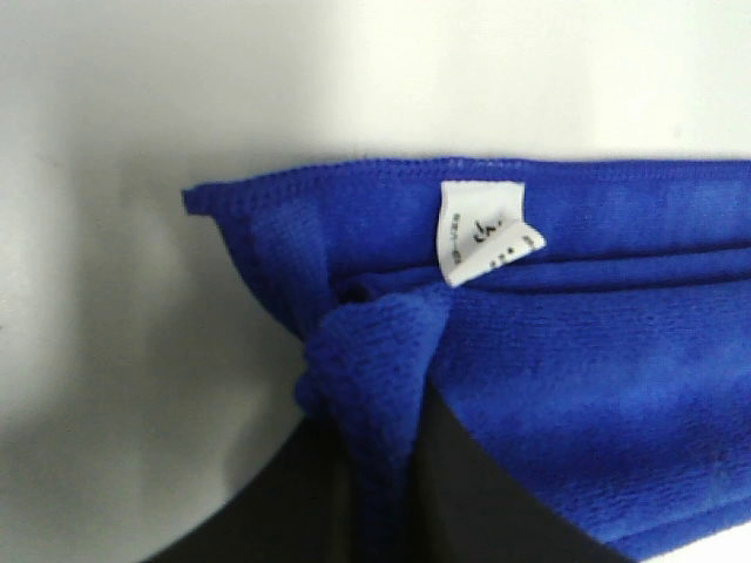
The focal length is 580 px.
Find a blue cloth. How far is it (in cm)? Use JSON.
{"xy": [590, 360], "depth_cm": 15.5}
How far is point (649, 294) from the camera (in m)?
0.17
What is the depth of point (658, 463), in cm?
16.4
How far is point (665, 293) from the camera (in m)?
0.17
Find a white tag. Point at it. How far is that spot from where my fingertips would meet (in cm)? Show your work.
Where the fingertips would meet: pixel (373, 408), depth ≈ 12.1 cm
White tag: pixel (484, 233), depth ≈ 14.6 cm
Forward = object depth − fingertip depth = 14.6 − 12.1 = 2.5 cm
Right of the fingertips ≈ 2.8 cm
Down from the fingertips ≈ -3.7 cm
Total distance = √(forward² + right² + down²) = √(2.5² + 2.8² + (-3.7)²) = 5.3 cm
